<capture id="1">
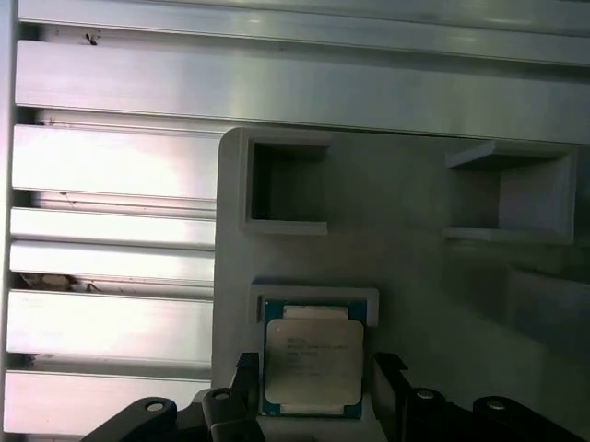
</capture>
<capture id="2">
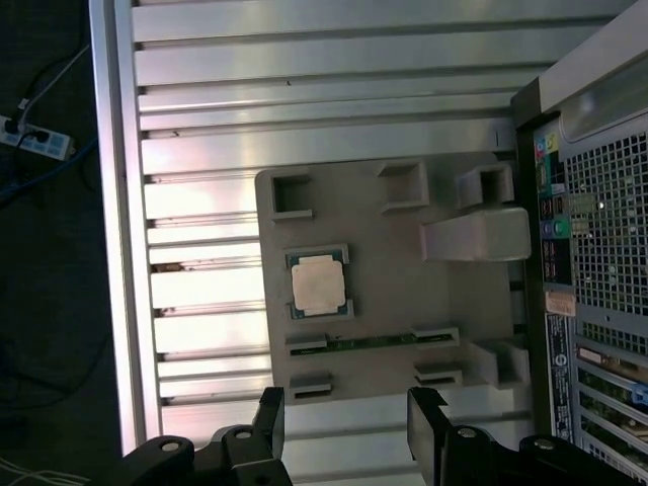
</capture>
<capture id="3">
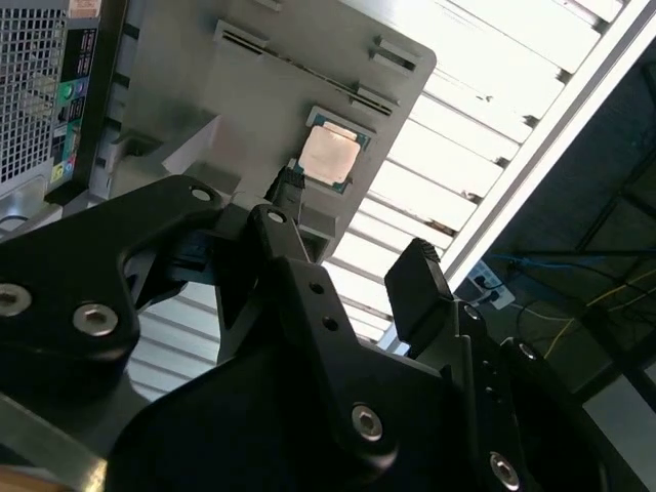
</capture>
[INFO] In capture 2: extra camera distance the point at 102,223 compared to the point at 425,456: 103.1 centimeters.
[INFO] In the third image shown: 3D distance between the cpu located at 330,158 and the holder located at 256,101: 7.6 centimeters.
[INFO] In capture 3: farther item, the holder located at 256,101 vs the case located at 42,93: The holder.
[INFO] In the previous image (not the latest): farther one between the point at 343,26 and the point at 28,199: The point at 28,199.
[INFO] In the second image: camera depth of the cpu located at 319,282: 33.7 centimeters.
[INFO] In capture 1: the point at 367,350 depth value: 17.1 centimeters.
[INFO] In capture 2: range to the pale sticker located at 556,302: 33.0 centimeters.
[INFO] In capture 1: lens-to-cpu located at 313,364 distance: 15.9 centimeters.
